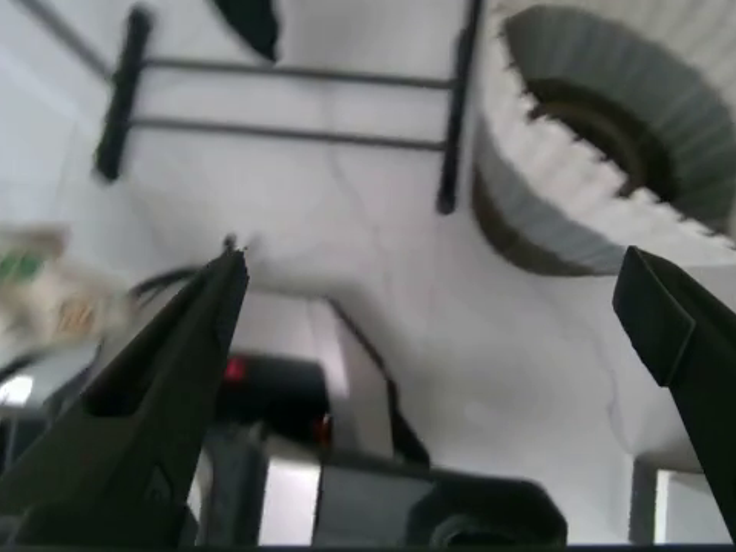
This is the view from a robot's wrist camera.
### How far into the scene is the point at (692,209), counting from the camera, in centimetres?
about 76.8 centimetres

### Is it the point at (580,229) or the point at (523,377) that's closer to the camera?
the point at (580,229)

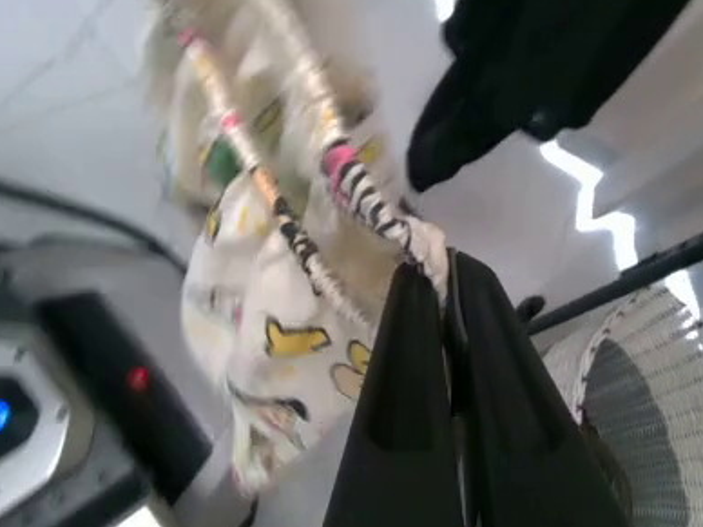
### How far into the scene is the point at (185,488), counting from the camera, in centimetres?
about 72.0 centimetres

### Is it the point at (182,428) or the point at (403,133) that's closer to the camera?
the point at (182,428)

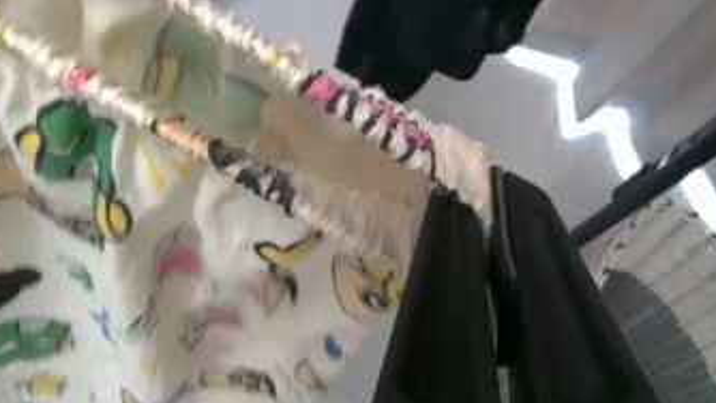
### How far into the scene is the point at (693,67), counting from the camera, in centimetres?
about 112.4 centimetres

### Is it the point at (704,37) or the point at (309,22) that's closer to the camera?
the point at (704,37)

